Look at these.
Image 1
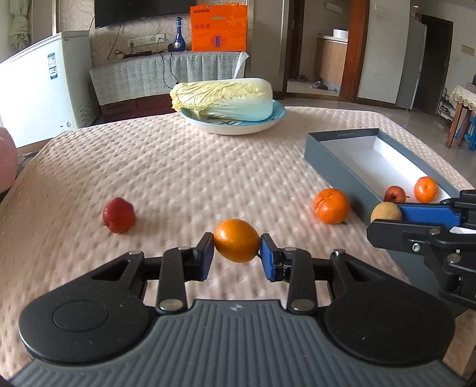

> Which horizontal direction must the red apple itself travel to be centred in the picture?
left
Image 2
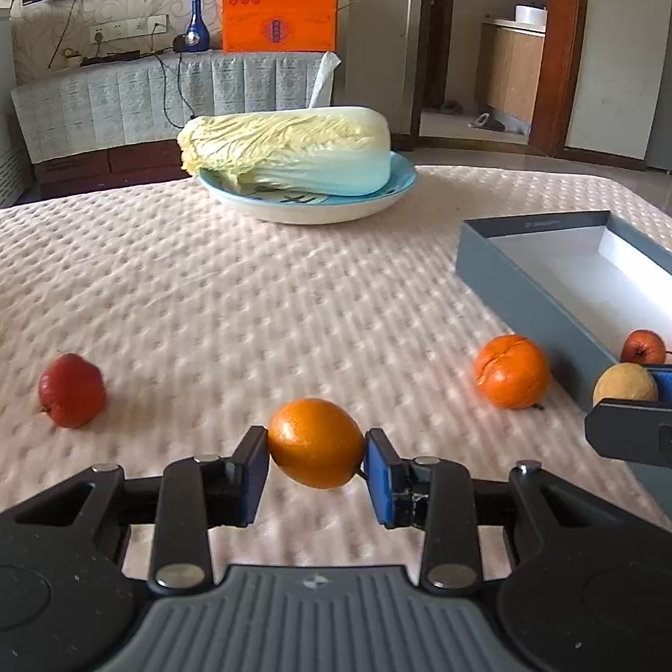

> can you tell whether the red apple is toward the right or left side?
right
